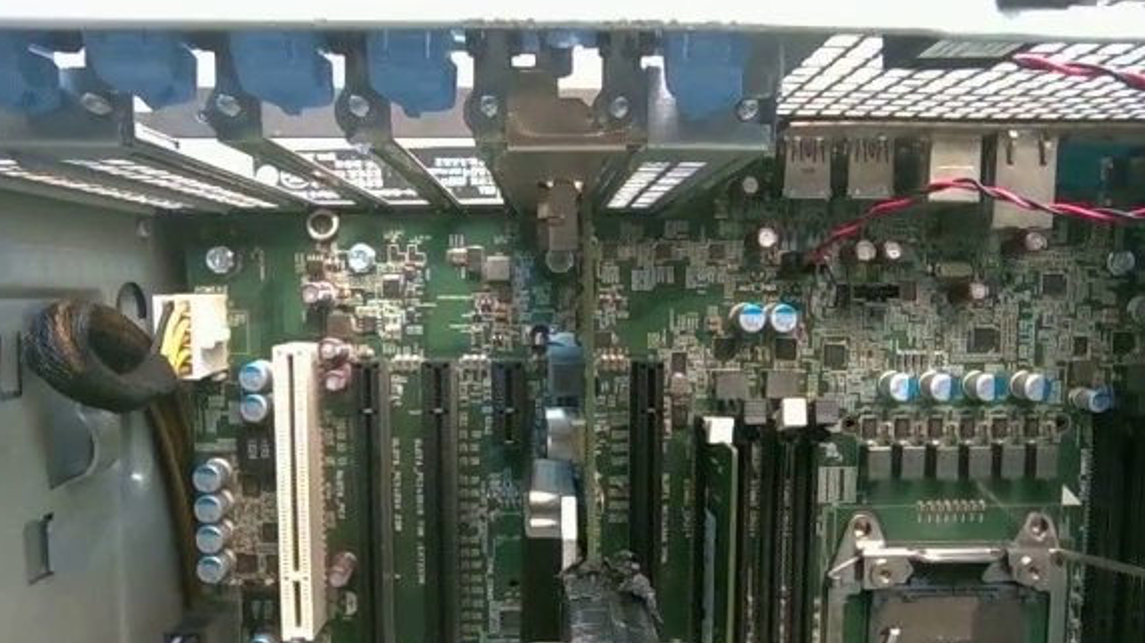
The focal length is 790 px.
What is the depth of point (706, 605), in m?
0.23
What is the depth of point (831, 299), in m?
0.24
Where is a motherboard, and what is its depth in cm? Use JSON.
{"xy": [819, 437], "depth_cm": 22.8}
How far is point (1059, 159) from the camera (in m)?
0.23
